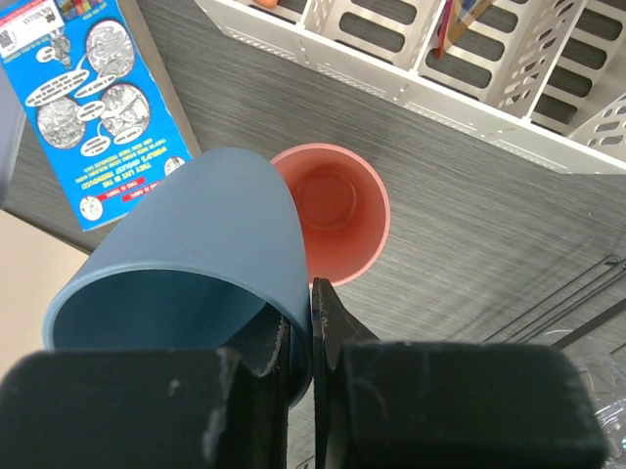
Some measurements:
How far away from the viewer does the point at (x=460, y=124) sit?
31.1 centimetres

what is distance of the point at (x=231, y=59) to the camera
33.7 centimetres

Of the point at (x=248, y=282) and the point at (x=184, y=176), which is a longer way from the camera?
the point at (x=184, y=176)

What is the distance between the camera and the point at (x=377, y=131)?
33.9 centimetres

